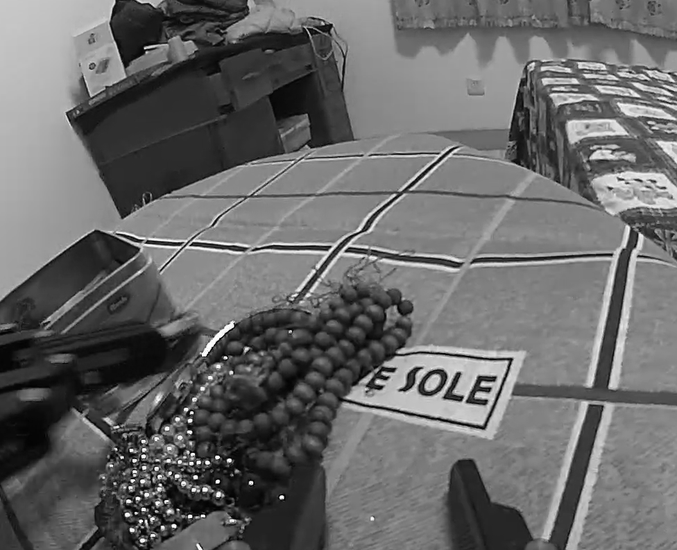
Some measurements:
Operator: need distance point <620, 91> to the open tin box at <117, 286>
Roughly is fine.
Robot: I'd say 786 millimetres.
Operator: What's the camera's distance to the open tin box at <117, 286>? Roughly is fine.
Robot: Depth: 237 millimetres.
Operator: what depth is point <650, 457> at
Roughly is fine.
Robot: 86 millimetres or so.
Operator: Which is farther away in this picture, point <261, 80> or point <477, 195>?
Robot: Farther: point <261, 80>
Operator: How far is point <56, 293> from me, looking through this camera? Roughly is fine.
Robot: About 331 millimetres from the camera.
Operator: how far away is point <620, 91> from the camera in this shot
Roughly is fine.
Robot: Approximately 583 millimetres.
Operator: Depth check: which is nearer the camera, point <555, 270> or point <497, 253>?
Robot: Point <555, 270> is closest.
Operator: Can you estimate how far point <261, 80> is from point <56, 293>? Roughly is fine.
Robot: 1160 millimetres
